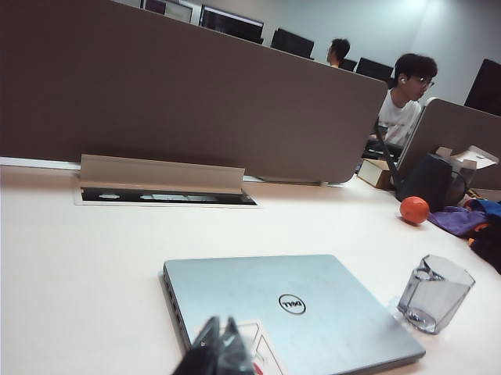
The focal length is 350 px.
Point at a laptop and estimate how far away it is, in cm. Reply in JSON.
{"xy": [326, 324], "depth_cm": 49.0}
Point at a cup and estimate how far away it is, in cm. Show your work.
Location: (437, 288)
Endpoints: (412, 324), (452, 263)
Span in the image = sqrt((452 - 412)^2 + (324 - 263)^2) = 73 px
Real span: about 12.2 cm
Depth = focal length * real span / span in the image = 350 * 12.2 / 73 = 58.5 cm
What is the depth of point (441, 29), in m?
4.991
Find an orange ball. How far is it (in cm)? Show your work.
Location: (415, 208)
Endpoints: (409, 222), (419, 197)
Span in the image = sqrt((419 - 409)^2 + (222 - 197)^2) = 27 px
Real span: about 7.4 cm
Depth = focal length * real span / span in the image = 350 * 7.4 / 27 = 95.9 cm
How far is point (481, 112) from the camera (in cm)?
125.0
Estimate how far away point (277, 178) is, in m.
1.013
